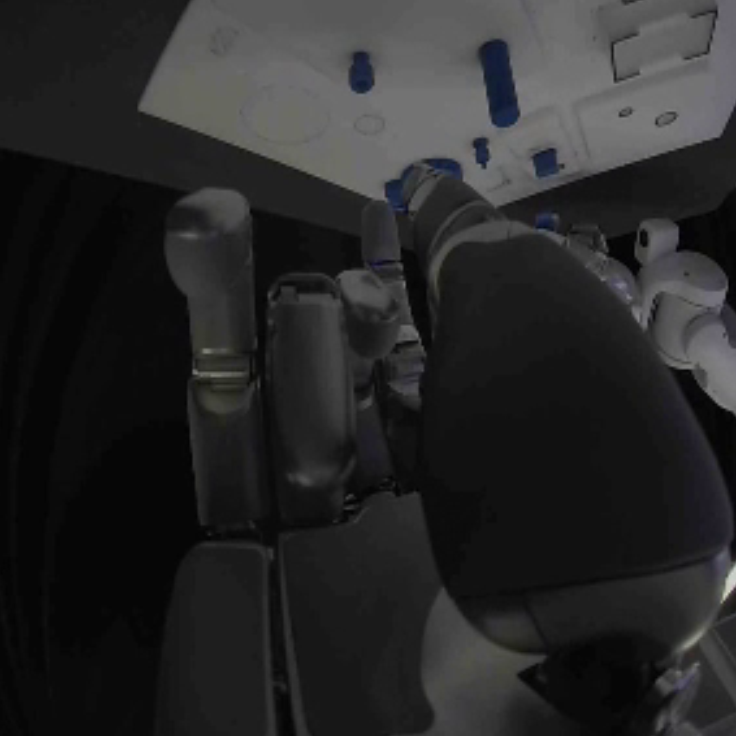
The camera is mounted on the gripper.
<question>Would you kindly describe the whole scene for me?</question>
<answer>A dark grey robotic hand with jointed fingers fills much of this dim view. Beyond it is a pale board holding several blue pieces and marked with outlined shapes. Part of another white and grey robotic device shows at the right, against a mostly black background.</answer>
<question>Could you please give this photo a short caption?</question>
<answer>Robot hand near a panel with blue parts</answer>
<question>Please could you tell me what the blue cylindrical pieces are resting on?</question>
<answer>The blue cylindrical pieces are on the pale board.</answer>
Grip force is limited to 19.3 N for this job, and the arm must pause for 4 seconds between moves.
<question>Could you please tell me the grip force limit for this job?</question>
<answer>The grip force limit is 19.3 N.</answer>
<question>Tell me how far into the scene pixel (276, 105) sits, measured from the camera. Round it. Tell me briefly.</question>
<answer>Close to 20 centimetres.</answer>
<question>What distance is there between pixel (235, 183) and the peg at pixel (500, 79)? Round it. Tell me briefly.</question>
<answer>Best guess: 25 centimetres.</answer>
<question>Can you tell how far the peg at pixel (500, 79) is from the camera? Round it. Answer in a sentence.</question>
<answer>The camera is 14 centimetres from the peg at pixel (500, 79).</answer>
